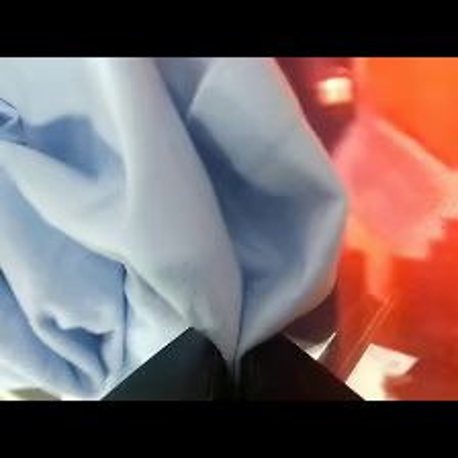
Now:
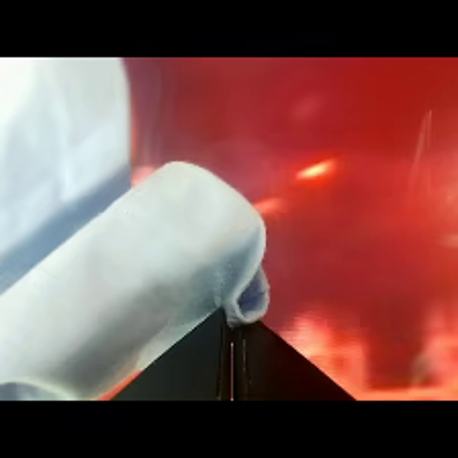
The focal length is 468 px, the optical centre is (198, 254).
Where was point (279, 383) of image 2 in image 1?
on the gripper
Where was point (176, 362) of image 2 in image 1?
on the gripper
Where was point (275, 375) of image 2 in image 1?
on the gripper
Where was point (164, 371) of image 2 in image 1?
on the gripper
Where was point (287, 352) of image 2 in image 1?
on the gripper
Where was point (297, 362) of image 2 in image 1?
on the gripper
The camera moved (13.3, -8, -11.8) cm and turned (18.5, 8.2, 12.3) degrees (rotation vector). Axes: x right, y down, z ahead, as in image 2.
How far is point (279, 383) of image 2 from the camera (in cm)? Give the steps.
Same point in image 1: it moves with the camera, so can't triangulate
Estimated depth ~ 10.8 cm
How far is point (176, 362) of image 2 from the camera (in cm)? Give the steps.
Same point in image 1: it moves with the camera, so can't triangulate
Estimated depth ~ 11.8 cm
